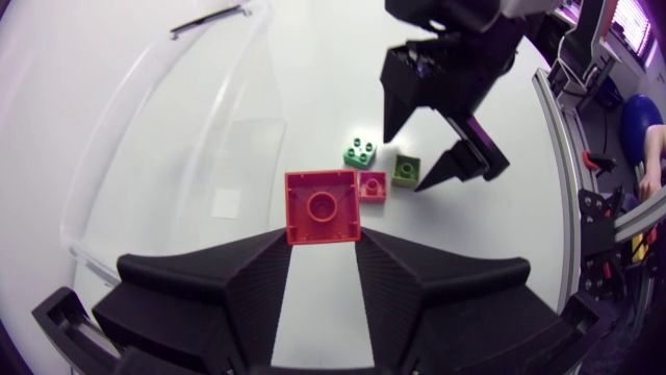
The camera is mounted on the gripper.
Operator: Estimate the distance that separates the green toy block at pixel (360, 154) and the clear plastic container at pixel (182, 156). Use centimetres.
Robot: 29.1 cm.
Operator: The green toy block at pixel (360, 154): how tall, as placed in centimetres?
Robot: 2.2 cm.
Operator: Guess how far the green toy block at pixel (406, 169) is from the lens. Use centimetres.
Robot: 26.9 cm.
